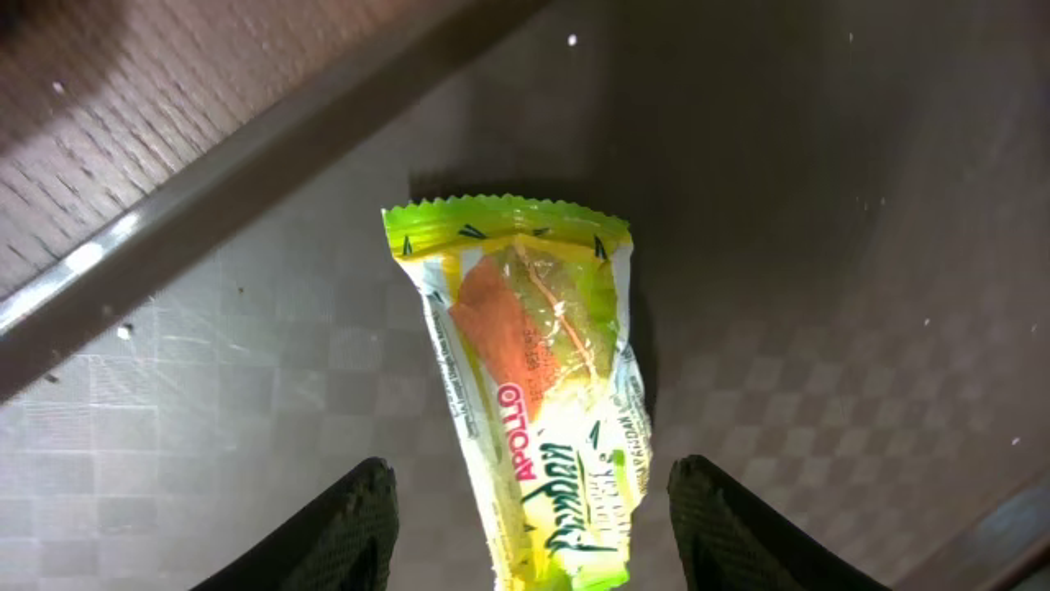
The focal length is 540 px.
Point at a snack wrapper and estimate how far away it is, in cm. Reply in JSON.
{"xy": [515, 261], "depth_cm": 11.8}
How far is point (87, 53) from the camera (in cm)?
10.0
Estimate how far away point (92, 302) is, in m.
0.11
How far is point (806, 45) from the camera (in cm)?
13.8
